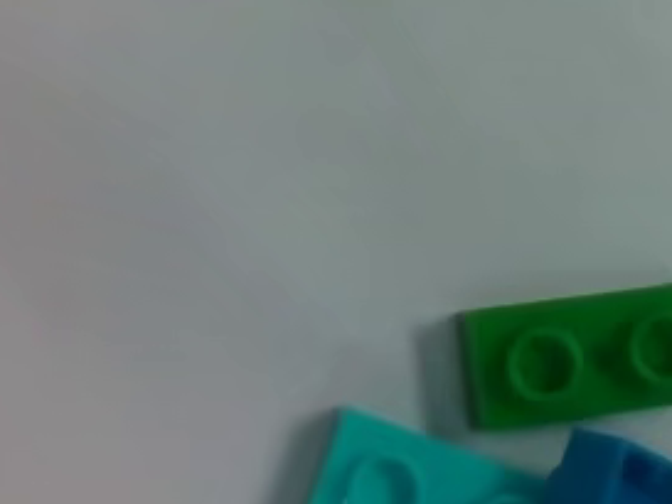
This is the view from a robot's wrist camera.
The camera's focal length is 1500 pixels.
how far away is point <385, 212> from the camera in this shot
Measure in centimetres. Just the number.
19.7
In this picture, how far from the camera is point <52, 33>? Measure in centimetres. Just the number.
19.5
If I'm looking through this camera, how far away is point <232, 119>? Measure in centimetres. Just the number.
19.6
